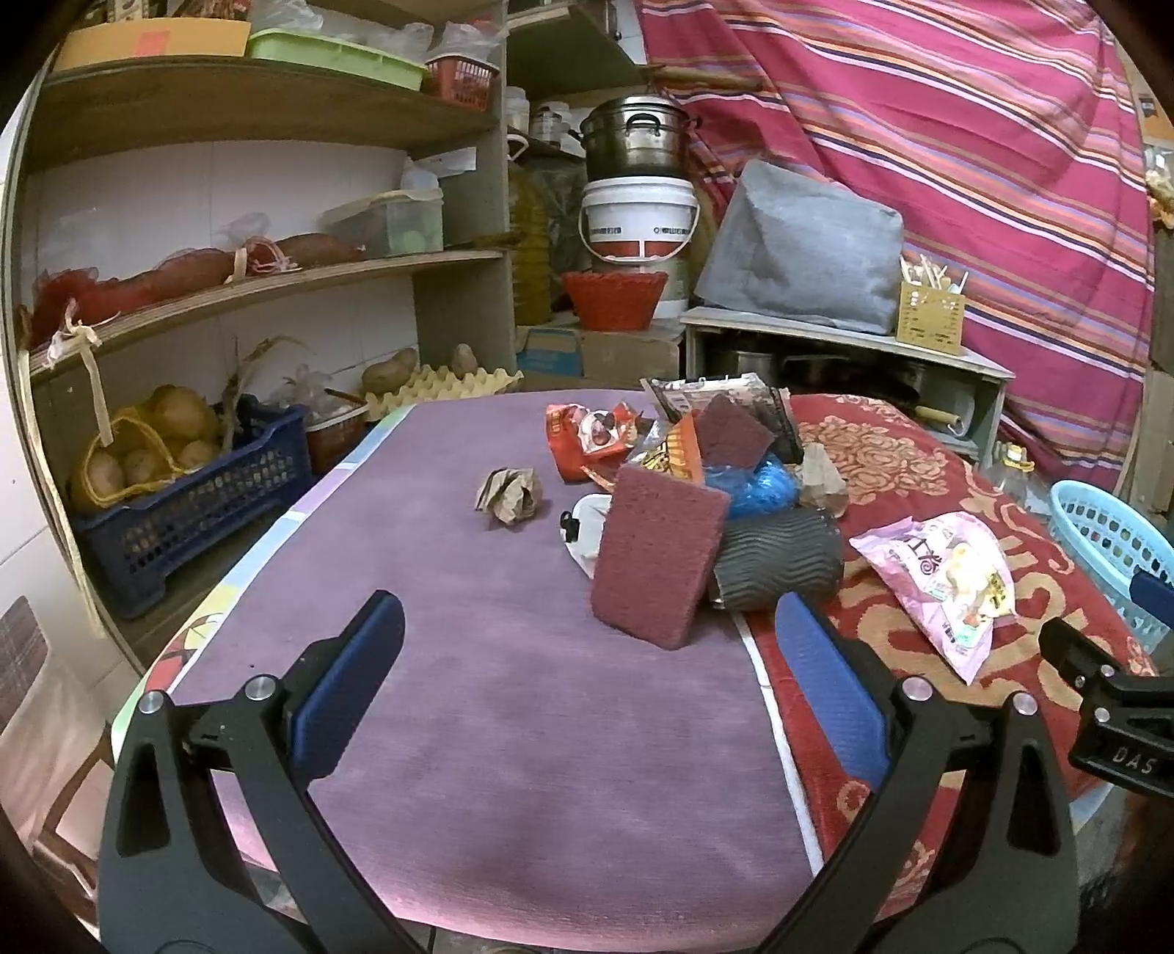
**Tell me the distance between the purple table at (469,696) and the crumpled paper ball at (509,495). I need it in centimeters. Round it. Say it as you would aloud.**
Sixteen centimetres.

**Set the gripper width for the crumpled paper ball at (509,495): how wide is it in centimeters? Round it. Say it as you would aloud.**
Four centimetres.

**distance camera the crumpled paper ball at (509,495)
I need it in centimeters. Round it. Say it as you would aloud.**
Thirty-two centimetres.

